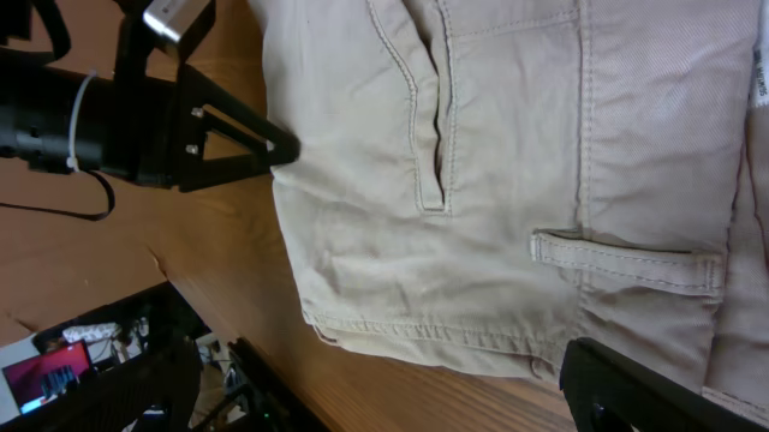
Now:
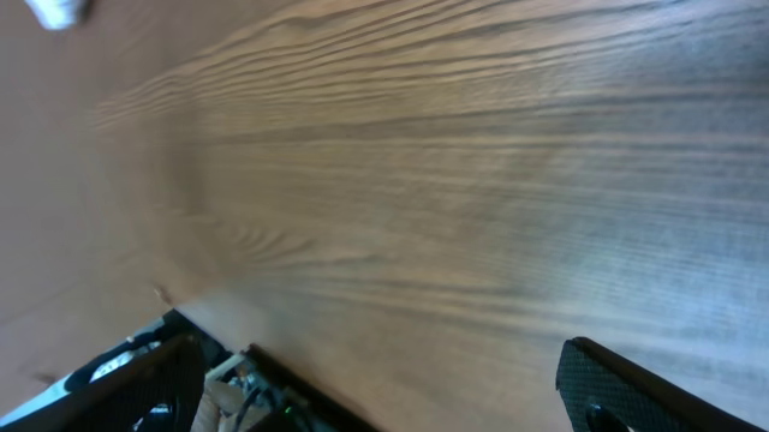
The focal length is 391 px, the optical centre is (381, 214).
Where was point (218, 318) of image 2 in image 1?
[211, 303]
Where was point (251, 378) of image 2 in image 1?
[234, 372]
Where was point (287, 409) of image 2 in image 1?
[266, 415]
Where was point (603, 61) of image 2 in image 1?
[689, 175]
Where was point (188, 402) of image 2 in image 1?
on the gripper
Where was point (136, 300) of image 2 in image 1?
[132, 265]
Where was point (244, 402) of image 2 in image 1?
[224, 396]
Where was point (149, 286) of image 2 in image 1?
[148, 253]
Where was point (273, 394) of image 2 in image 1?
[253, 395]
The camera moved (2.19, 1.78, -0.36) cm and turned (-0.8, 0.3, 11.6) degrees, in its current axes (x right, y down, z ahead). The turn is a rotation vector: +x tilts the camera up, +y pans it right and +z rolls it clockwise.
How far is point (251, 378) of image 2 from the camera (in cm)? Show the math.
Match in image 1: (234, 372)
Lens distortion: small
Without the rotation = (234, 372) rotated by (0.8, -0.3, -11.6) degrees = (267, 392)
Disparity in x = 267 - 251 = 16 px
Pixels from centre = 267 - 381 = -114 px
Depth = (focal length * move right - pixels from centre * move ahead) / disparity = (391 * 2.19 - (-114) * (-0.36)) / 16 = (856.29 - 41.04) / 16 = 815.25 / 16 = 51.0 cm
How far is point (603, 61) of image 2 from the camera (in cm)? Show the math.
Match in image 1: (689, 175)
Lens distortion: small
Without the rotation = (689, 175) rotated by (0.8, -0.3, -11.6) degrees = (672, 109)
Disparity in x = 672 - 603 = 69 px
Pixels from centre = 672 - 381 = 291 px
Depth = (focal length * move right - pixels from centre * move ahead) / disparity = (391 * 2.19 - 291 * (-0.36)) / 69 = (856.29 - (-104.76)) / 69 = 961.05 / 69 = 13.9 cm
